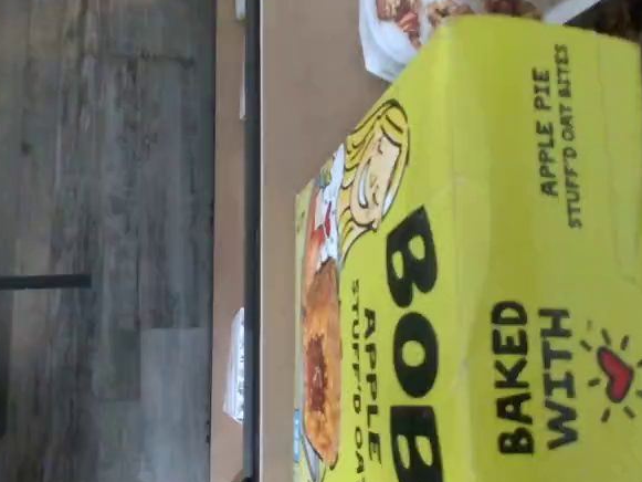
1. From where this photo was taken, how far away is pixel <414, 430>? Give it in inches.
It's about 5.7 inches away.
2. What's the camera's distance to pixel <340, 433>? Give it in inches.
That's 7.7 inches.
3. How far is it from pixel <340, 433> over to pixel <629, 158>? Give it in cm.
I'd say 10.8 centimetres.
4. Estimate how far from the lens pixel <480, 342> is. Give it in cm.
Roughly 12.9 centimetres.
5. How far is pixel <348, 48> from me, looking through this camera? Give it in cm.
30.9 centimetres from the camera.
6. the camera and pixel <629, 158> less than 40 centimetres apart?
Yep.
